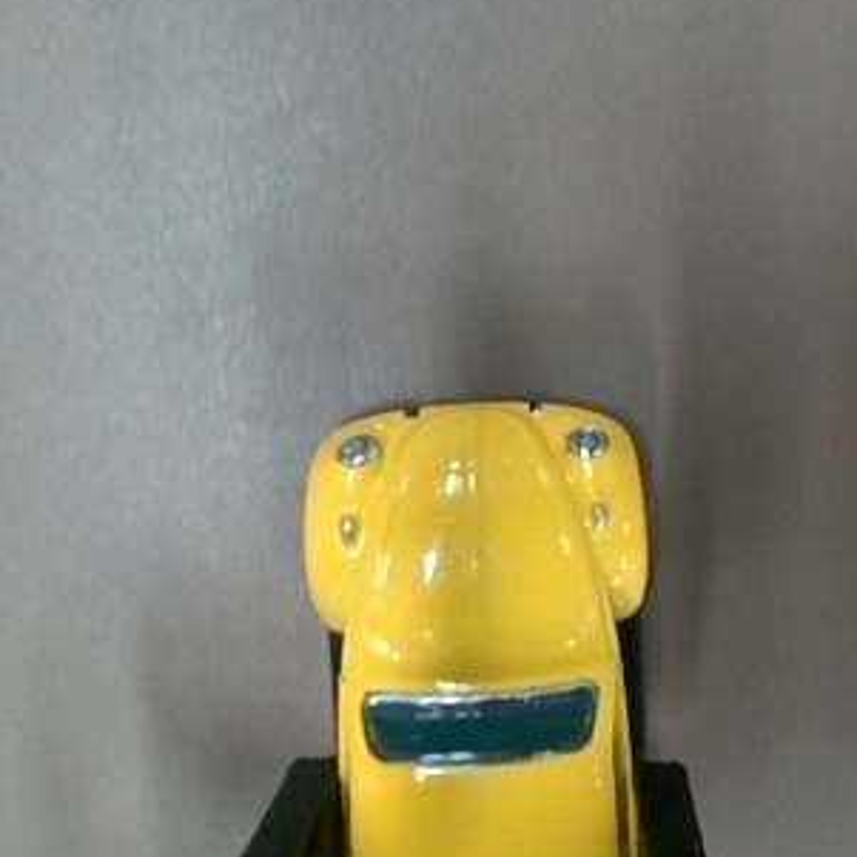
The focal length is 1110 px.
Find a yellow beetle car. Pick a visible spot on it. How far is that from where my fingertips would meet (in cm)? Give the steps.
Where the fingertips would meet: pixel (486, 819), depth ≈ 16.4 cm
Yellow beetle car: pixel (476, 716), depth ≈ 13.5 cm
Ahead = object depth − fingertip depth = 13.5 − 16.4 = -2.9 cm
Right of the fingertips ≈ 0.1 cm
Down from the fingertips ≈ -2.4 cm
Total distance = √(ahead² + right² + down²) = √((-2.9)² + 0.1² + (-2.4)²) = 3.8 cm
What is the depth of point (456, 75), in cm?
16.0
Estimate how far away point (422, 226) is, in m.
0.162
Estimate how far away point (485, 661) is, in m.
0.136
